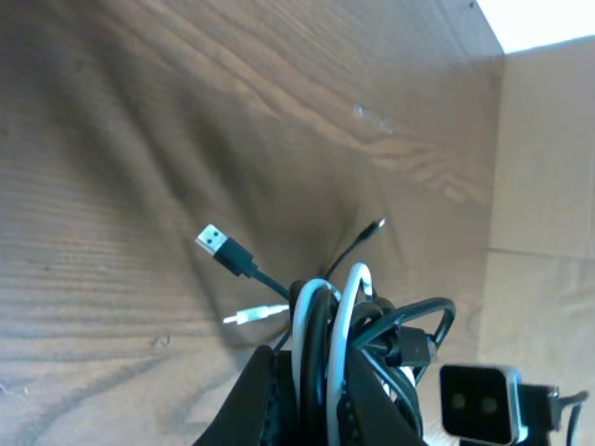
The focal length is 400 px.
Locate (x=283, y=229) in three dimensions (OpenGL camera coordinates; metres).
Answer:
(-0.012, -0.006, -0.341)

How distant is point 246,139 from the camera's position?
30.2 centimetres

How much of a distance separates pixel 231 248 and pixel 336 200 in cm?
15.1

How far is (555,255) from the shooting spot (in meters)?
0.736

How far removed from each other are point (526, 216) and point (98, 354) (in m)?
0.787

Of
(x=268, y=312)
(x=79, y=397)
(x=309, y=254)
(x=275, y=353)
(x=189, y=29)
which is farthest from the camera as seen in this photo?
(x=309, y=254)

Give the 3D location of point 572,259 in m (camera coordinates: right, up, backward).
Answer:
(0.496, -0.066, -0.720)

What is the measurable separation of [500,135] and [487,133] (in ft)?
0.161

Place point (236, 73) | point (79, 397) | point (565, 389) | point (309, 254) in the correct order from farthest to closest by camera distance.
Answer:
point (565, 389), point (309, 254), point (236, 73), point (79, 397)

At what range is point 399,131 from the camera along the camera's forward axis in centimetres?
49.7

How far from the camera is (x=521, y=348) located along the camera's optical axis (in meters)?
0.749

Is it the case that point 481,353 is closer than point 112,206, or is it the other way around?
point 112,206

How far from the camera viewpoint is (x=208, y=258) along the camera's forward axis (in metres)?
0.282

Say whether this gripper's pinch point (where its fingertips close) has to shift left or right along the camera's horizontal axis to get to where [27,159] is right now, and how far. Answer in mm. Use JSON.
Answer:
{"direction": "left", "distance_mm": 130}

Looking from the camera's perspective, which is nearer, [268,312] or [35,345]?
[35,345]

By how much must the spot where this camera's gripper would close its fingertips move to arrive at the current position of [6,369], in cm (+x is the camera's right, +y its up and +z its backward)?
(-14.0, -3.7, -9.7)

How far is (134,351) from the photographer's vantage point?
0.244m

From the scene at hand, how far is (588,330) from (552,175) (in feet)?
0.936

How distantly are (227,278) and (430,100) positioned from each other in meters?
0.417

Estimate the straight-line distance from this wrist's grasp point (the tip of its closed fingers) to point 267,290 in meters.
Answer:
0.238

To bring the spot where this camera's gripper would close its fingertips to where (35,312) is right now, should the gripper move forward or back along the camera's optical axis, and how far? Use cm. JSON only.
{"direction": "forward", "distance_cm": 10.5}

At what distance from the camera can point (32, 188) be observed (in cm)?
19.6

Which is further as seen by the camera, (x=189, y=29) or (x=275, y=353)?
(x=189, y=29)

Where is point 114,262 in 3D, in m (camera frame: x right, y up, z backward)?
(-0.105, -0.022, -0.230)

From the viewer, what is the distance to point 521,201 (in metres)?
0.784

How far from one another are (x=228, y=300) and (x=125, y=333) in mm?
80

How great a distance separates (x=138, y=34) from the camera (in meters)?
0.232
